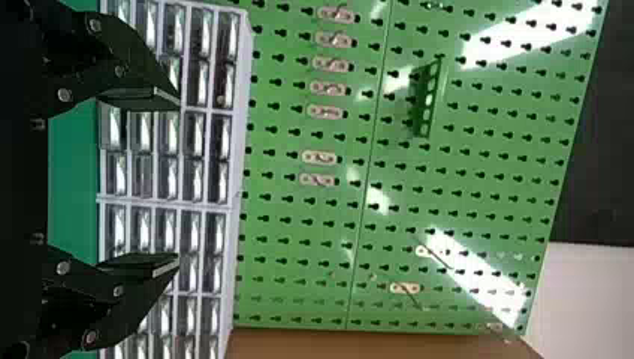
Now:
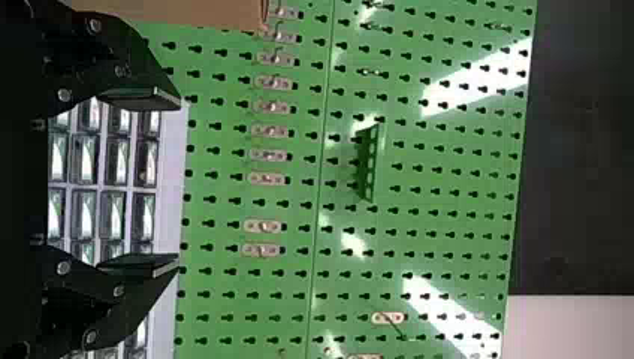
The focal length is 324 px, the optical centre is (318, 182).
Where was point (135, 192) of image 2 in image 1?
[214, 113]
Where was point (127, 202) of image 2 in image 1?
[207, 123]
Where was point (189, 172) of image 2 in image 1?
[253, 102]
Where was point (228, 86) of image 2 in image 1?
[291, 16]
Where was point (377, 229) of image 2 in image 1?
[428, 167]
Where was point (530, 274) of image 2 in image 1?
[572, 223]
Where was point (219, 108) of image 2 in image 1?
[282, 39]
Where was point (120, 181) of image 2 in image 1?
[200, 103]
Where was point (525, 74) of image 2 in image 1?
[601, 10]
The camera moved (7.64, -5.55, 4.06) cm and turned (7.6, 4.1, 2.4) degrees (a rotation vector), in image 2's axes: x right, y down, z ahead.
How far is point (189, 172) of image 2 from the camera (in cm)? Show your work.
In image 1: (253, 102)
Lens distortion: small
Corrected for the turn = (253, 102) rotated by (-7.6, -4.1, -2.4) degrees = (228, 149)
Disparity in x = 228 - 189 = 39 px
Pixels from centre = 228 - 318 = -90 px
Depth = (focal length * move right - pixels from centre * move ahead) / disparity = (324 * 7.64 - (-90) * 4.06) / 39 = (2475.36 - (-365.4)) / 39 = 2840.76 / 39 = 72.8 cm
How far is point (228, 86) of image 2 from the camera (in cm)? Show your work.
In image 1: (291, 16)
Lens distortion: small
Corrected for the turn = (291, 16) rotated by (-7.6, -4.1, -2.4) degrees = (264, 68)
Disparity in x = 264 - 228 = 36 px
Pixels from centre = 264 - 318 = -54 px
Depth = (focal length * move right - pixels from centre * move ahead) / disparity = (324 * 7.64 - (-54) * 4.06) / 36 = (2475.36 - (-219.24)) / 36 = 2694.6 / 36 = 74.8 cm
